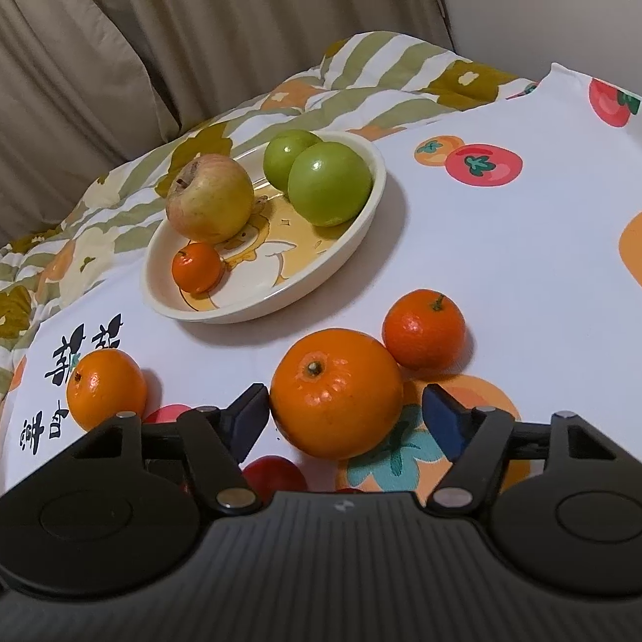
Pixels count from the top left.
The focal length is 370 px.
1. Seen from the wrist camera, is moving the large reddish-yellow apple toward the large round orange at x=336, y=393 a move to the right or to the left?
Right.
2. Relative to where the large round orange at x=336, y=393 is, is the large reddish-yellow apple farther from the lens or closer to it?
Farther.
3. Compared with the large round orange at x=336, y=393, is the plate at x=281, y=257 closer to the camera or farther from it?
Farther.
4. Compared with 9.4 cm, is the large round orange at x=336, y=393 wider?
No.
5. Relative to the photo, should the large reddish-yellow apple be pushed down or up so it arrives at the large round orange at x=336, y=393?
Down.
